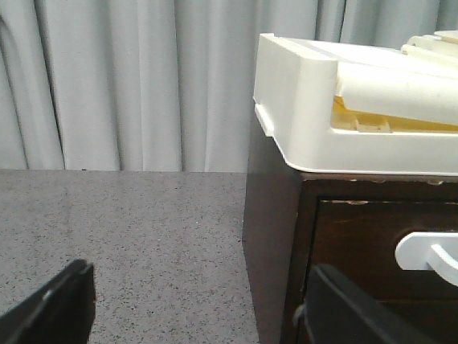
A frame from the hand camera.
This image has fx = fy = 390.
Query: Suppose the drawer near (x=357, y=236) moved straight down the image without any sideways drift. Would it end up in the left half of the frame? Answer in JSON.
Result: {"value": "no"}
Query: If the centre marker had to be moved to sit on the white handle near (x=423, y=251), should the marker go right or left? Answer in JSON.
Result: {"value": "right"}
